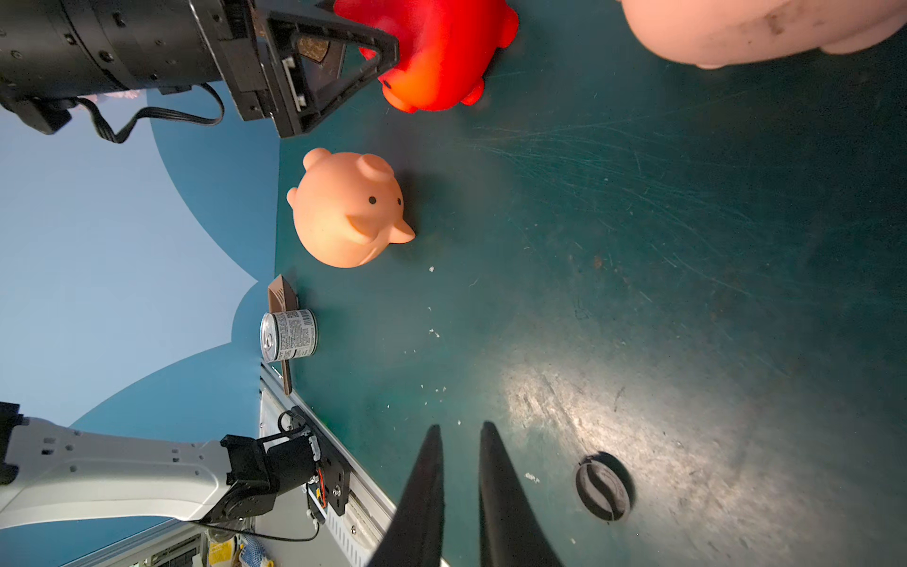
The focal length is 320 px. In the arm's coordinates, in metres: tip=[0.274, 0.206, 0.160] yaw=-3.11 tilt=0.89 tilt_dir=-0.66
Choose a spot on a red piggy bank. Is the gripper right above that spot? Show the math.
Red piggy bank: at (449, 34)
Spot straight below the gripper: (617, 366)
Error right in the picture ≈ -0.086 m
Error up in the picture ≈ 0.215 m
Picture right, in the arm's axes = (cos(yaw), sin(yaw)) = (cos(-3.11), sin(-3.11)) = (-1.000, -0.032)
Picture up, in the arm's axes = (-sin(yaw), cos(yaw)) = (0.032, -1.000)
Move = error right * picture right + error up * picture up = -0.086 * (-1.000, -0.032) + 0.215 * (0.032, -1.000) = (0.093, -0.212) m
Goal = tip + move = (0.274, 0.206) + (0.093, -0.212) = (0.367, -0.006) m
Distance to move = sqrt(0.093^2 + (-0.212)^2) = 0.232 m
Lined up (within 0.02 m)? 0.232 >= 0.02, so no
